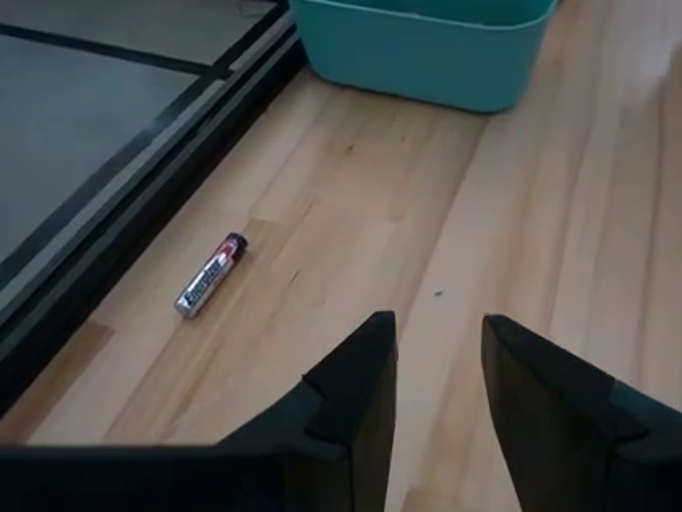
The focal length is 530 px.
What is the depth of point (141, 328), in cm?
22.4
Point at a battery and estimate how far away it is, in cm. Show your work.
Pixel: (229, 253)
Edges: (180, 314), (241, 236)
Span in the image = √((241 - 180)² + (314 - 236)²) = 99 px
Actual span ≈ 4.4 cm
Distance from the camera = focal length × actual span / span in the image = 530 × 4.4 / 99 = 23.6 cm
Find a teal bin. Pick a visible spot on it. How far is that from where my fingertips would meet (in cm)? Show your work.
Where the fingertips would meet: pixel (437, 336), depth ≈ 11.0 cm
Teal bin: pixel (415, 34), depth ≈ 27.4 cm
Forward = object depth - fingertip depth = 27.4 - 11.0 = 16.4 cm
Right of the fingertips ≈ 0.4 cm
Down from the fingertips ≈ -12.9 cm
Total distance = √(forward² + right² + down²) = √(16.4² + 0.4² + (-12.9)²) = 20.9 cm
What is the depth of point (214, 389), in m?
0.204
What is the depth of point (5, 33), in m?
2.104
